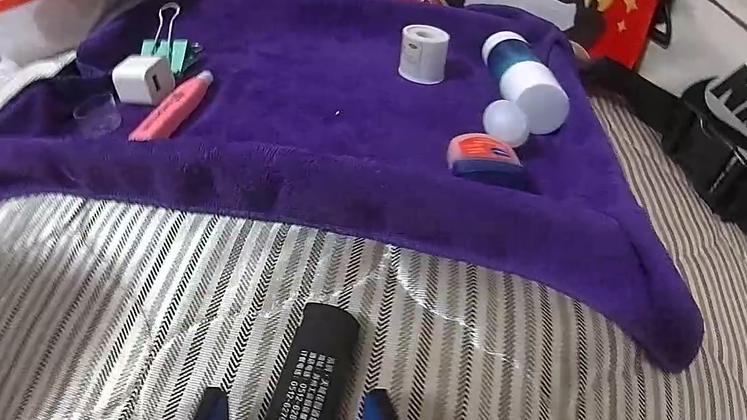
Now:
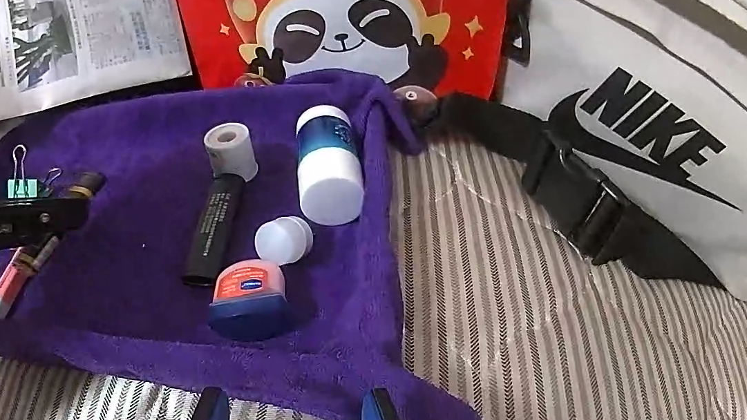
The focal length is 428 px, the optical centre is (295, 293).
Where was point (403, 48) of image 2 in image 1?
[572, 6]
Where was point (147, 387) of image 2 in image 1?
[366, 243]
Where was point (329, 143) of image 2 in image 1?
[532, 60]
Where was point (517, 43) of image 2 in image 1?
[660, 28]
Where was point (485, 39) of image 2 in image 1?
[637, 17]
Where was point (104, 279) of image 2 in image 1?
[290, 135]
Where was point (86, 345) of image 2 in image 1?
[327, 167]
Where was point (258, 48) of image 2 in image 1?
out of view
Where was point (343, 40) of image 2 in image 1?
out of view
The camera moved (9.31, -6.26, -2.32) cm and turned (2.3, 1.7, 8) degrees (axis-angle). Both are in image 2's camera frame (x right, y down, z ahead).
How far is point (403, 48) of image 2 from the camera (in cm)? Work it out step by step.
Same point in image 1: (572, 6)
Lens distortion: too large to triangulate
Depth ~ 24.7 cm
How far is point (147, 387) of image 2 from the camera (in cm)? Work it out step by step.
Same point in image 1: (366, 243)
Lens distortion: too large to triangulate
Depth ~ 19.7 cm
